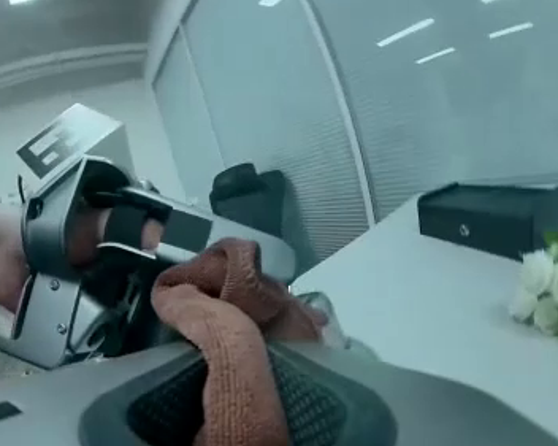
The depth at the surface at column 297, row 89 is one hundred eight centimetres.
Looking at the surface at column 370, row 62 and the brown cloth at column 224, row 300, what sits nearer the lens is the brown cloth at column 224, row 300.
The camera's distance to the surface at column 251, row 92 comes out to one hundred thirty centimetres.
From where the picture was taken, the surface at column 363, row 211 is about one hundred six centimetres away.
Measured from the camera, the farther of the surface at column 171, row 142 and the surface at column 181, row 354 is the surface at column 171, row 142.
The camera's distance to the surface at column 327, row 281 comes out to forty-three centimetres.
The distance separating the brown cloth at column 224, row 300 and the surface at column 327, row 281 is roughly thirty-six centimetres.
